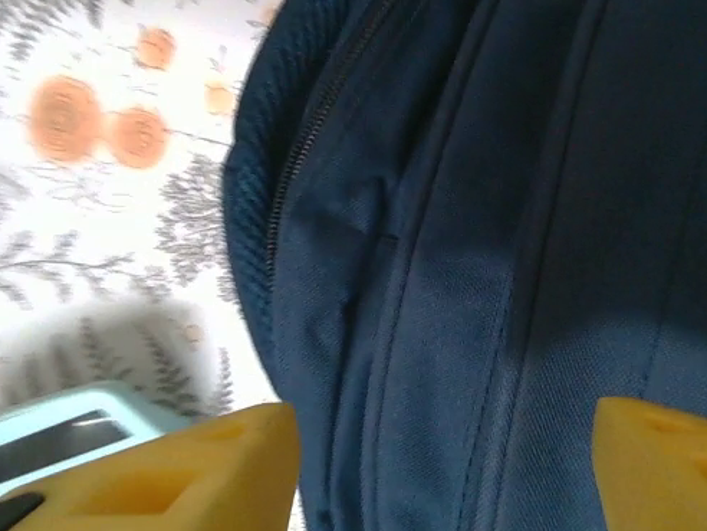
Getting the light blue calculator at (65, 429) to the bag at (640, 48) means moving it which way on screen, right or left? right
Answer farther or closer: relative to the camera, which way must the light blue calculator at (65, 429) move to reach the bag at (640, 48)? closer
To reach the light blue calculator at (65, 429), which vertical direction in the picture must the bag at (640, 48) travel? down
